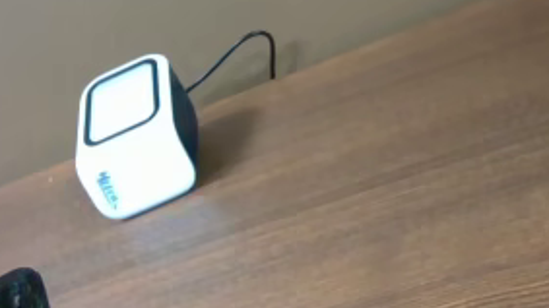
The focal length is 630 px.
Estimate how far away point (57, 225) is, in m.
0.57
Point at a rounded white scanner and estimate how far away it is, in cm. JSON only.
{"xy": [136, 146], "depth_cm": 50.1}
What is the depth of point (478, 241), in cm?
34.7
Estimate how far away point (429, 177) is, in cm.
41.3
